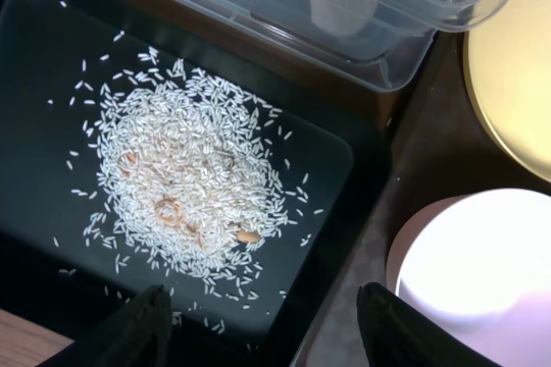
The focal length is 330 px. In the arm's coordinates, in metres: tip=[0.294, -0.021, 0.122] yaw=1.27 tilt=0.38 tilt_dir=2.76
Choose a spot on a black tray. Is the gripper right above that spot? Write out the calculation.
Black tray: pixel (6, 198)
Going straight down, the gripper lands at: (253, 220)
Offset right in the image: about -0.166 m
Offset up in the image: about 0.012 m
Image right, in the arm's axes = (cos(yaw), sin(yaw)) = (cos(1.27), sin(1.27)) = (0.296, 0.955)
Image up, in the arm's axes = (-sin(yaw), cos(yaw)) = (-0.955, 0.296)
Move = offset right * image right + offset up * image up = -0.166 * (0.296, 0.955) + 0.012 * (-0.955, 0.296) = (-0.061, -0.155) m
Target = tip + move = (0.294, -0.021) + (-0.061, -0.155) = (0.233, -0.176) m
Length of the move = sqrt((-0.061)^2 + (-0.155)^2) = 0.167 m
Lined up (within 0.02 m)? 0.167 >= 0.02, so no
